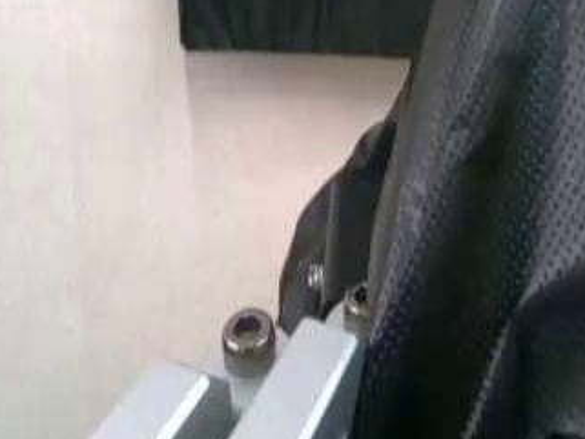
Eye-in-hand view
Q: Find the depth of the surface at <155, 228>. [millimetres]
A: 426
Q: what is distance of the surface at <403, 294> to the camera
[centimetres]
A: 8.1
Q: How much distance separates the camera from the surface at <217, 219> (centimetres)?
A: 42.9
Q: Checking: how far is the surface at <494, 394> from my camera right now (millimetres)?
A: 74
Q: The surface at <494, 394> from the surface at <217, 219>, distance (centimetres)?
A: 36.3
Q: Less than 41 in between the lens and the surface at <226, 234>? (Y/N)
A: Y
